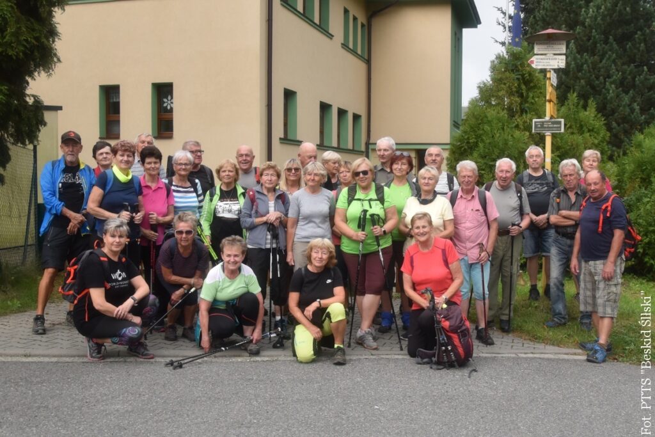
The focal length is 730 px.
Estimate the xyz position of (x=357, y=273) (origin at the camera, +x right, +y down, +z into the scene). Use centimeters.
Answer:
(30, 56, 750)

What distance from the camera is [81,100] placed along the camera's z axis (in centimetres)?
1788

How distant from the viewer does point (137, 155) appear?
9.13 metres

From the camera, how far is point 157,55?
1712cm

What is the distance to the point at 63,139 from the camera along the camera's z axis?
7852 mm

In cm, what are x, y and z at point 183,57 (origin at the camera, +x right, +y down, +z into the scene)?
(-332, -372, 1691)

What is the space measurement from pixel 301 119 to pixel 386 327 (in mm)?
12032

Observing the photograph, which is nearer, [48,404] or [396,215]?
[48,404]

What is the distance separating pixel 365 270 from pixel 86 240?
3.07 meters

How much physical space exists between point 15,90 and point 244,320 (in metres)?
4.95

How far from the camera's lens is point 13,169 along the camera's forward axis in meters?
11.0

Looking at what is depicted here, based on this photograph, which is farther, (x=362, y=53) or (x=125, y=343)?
(x=362, y=53)

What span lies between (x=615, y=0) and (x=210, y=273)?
24.5 m

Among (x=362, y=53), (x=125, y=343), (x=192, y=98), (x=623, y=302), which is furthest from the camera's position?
(x=362, y=53)

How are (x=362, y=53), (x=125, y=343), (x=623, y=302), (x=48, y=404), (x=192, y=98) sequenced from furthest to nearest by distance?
(x=362, y=53) > (x=192, y=98) > (x=623, y=302) > (x=125, y=343) > (x=48, y=404)

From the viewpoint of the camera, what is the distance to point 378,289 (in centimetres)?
741

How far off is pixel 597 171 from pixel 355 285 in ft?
8.55

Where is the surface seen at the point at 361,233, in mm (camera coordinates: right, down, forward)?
(336, 147, 7328)

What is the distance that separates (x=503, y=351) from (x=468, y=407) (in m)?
1.95

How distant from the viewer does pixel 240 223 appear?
26.0ft

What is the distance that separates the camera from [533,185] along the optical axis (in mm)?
9211

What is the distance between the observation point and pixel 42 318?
7898 millimetres
